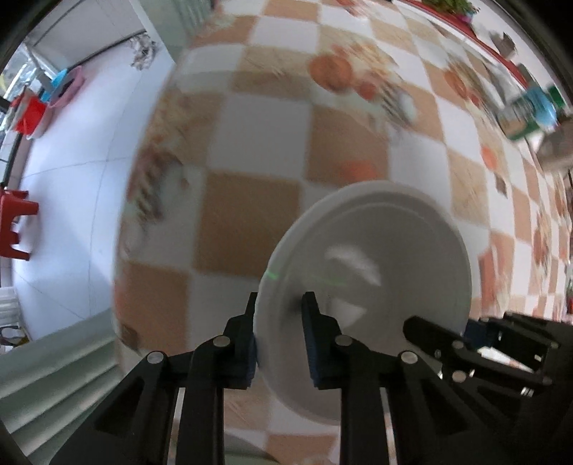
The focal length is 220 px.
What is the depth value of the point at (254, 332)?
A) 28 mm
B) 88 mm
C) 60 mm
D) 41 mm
B
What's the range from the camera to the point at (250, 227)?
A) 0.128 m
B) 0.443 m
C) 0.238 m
A
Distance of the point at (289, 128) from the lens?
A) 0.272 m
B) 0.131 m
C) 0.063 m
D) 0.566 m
B
